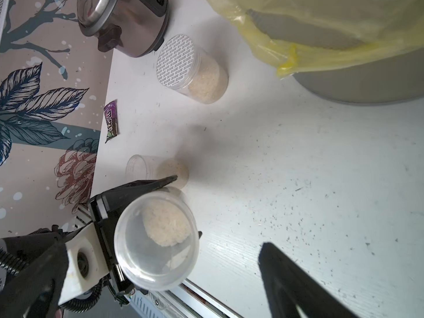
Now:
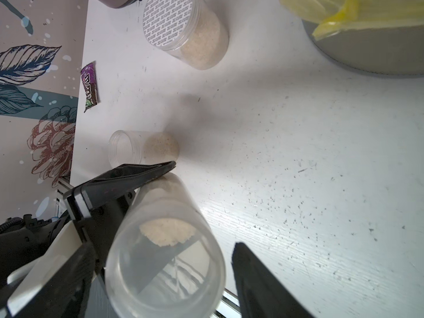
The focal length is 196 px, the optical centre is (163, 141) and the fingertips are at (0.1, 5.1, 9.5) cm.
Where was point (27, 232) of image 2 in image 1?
[56, 234]
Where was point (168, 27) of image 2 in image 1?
[175, 72]
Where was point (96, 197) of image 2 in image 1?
[113, 201]
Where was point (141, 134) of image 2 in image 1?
[154, 158]
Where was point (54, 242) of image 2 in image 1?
[79, 233]
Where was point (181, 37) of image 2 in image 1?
[186, 79]
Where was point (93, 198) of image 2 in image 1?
[111, 202]
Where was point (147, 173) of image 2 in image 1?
[153, 183]
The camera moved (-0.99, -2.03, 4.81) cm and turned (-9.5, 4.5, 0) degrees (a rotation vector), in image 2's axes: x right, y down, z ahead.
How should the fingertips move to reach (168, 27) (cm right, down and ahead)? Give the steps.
Match in image 1: (175, 72)
Lens distortion: small
With the camera's turn undone = (175, 72) rotated by (9.5, -4.5, 0) degrees = (160, 33)
Parallax in x = 160 - 168 = -8 px, too small to triangulate
Depth by eye ~ 25.6 cm
Right of the camera ~ 0.6 cm
Down from the camera ~ -13.8 cm
Offset = (right, down, depth) - fingertips = (0.6, -13.8, 25.6) - (0.1, 5.1, 9.5) = (0.5, -18.9, 16.1) cm
Is that point where the fingertips would close? no
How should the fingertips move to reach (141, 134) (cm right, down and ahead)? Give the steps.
Match in image 1: (154, 158)
Lens distortion: small
With the camera's turn undone = (154, 158) rotated by (9.5, -4.5, 0) degrees = (138, 125)
Parallax in y = 125 - 134 = -9 px, too small to triangulate
Depth by eye ~ 32.2 cm
Right of the camera = (x - centre x) * depth / focal length = (141 - 163) * 32.2 / 196 = -3.6 cm
Down from the camera = (y - centre y) * depth / focal length = (134 - 141) * 32.2 / 196 = -1.2 cm
Offset = (right, down, depth) - fingertips = (-3.6, -1.2, 32.2) - (0.1, 5.1, 9.5) = (-3.7, -6.3, 22.7) cm
Is that point where the fingertips would close? no
